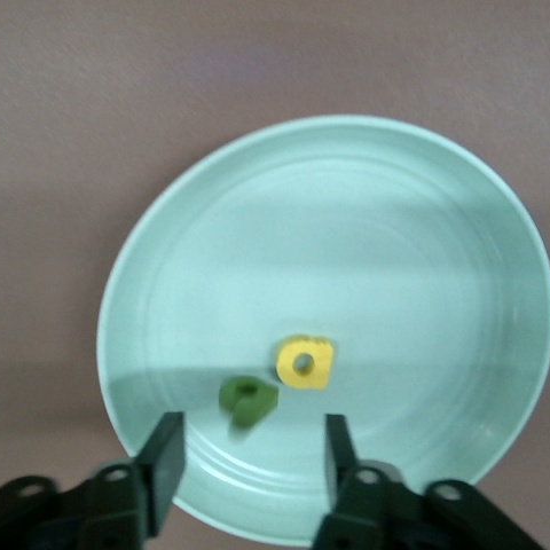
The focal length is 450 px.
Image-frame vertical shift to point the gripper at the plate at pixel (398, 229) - up
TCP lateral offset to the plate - right: 6 cm
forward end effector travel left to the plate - 4 cm
